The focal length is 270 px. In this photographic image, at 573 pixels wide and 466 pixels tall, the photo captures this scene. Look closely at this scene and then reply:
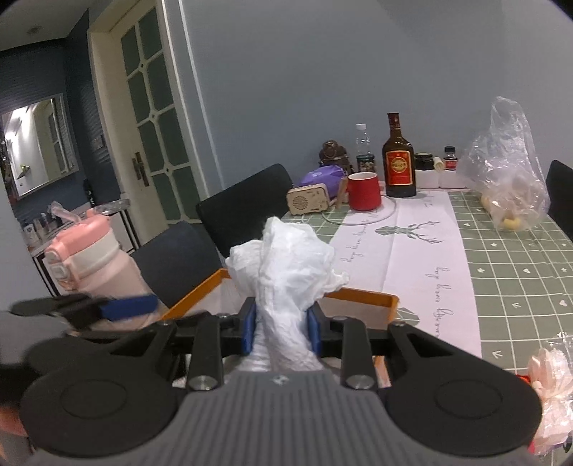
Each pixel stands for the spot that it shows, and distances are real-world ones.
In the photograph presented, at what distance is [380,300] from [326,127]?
2.657 ft

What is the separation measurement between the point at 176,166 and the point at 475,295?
1533mm

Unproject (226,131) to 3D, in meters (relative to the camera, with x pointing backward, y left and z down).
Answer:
(-1.072, 0.244, -0.479)

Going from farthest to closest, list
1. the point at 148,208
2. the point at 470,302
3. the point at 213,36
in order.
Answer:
the point at 148,208, the point at 213,36, the point at 470,302

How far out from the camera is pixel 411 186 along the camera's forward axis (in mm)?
706

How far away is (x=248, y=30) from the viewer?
2.631 ft

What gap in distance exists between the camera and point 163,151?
4.706 feet

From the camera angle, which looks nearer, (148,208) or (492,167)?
(492,167)

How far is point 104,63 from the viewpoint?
3.924 feet

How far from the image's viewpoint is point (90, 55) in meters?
1.115

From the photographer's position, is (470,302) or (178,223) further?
(178,223)

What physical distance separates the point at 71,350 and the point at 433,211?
0.722m

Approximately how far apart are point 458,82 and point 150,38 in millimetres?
1564

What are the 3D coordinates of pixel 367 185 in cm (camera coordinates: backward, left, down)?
(-65.6, -22.0, -14.6)

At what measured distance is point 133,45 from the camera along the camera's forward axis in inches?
44.94

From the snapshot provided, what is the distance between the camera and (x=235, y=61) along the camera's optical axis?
2.933 feet

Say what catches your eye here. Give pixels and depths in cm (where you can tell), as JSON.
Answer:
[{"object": "red mug", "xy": [364, 192], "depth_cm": 66.6}, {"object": "crumpled white soft wad", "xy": [283, 258], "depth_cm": 12.4}, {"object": "brown bottle", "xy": [398, 165], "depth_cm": 69.1}, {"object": "pink bottle", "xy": [86, 258], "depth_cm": 18.8}, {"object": "green checked table", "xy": [519, 258]}, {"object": "wooden speaker box", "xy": [308, 199], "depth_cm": 73.7}]

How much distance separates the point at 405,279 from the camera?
407mm
